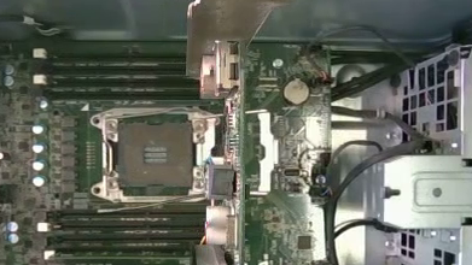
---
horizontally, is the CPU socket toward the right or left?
left
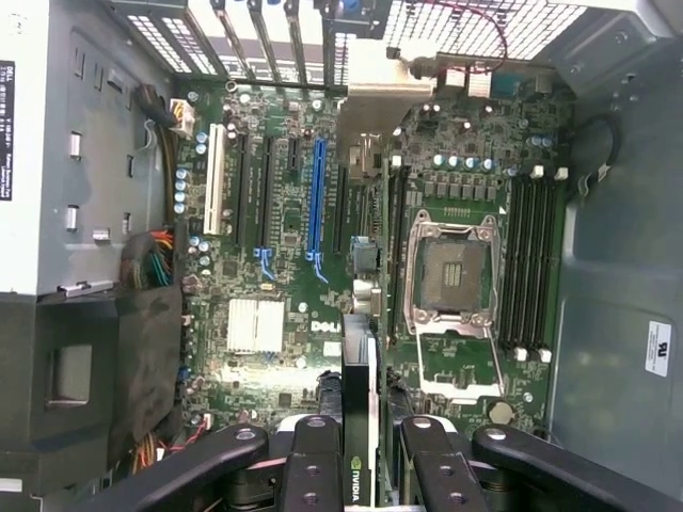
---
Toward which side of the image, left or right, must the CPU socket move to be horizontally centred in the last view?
left
